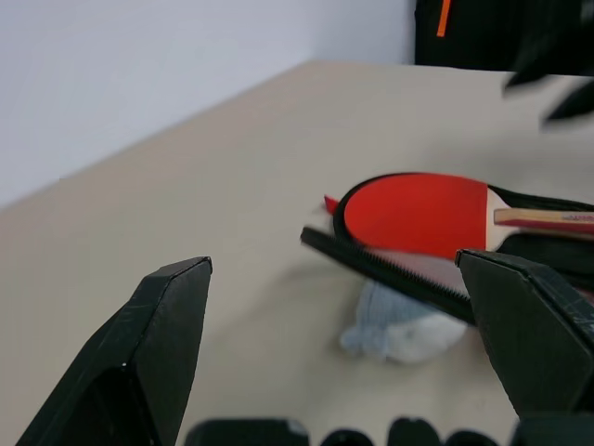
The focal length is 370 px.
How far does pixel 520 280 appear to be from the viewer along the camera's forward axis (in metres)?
0.08

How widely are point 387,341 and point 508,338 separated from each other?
0.435ft

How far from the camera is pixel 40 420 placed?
2.10 inches

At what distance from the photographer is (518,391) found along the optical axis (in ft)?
0.26

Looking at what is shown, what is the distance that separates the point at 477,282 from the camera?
96 mm

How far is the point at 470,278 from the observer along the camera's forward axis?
0.328ft

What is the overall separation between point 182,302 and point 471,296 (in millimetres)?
75

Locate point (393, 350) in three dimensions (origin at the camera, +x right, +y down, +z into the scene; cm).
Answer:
(5.4, 7.1, 20.8)

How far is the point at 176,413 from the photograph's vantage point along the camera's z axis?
7.3 cm

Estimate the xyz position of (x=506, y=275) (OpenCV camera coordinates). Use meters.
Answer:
(0.047, 0.011, 0.081)

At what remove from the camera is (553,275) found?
0.07 m

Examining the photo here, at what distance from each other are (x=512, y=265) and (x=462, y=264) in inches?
0.95

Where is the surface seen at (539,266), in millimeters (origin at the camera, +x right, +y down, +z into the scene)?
(52, 9, 78)

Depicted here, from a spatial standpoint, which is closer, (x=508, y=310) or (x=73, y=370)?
(x=73, y=370)

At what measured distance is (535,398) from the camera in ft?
0.24

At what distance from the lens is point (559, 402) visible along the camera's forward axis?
65mm

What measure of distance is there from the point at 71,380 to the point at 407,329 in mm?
178
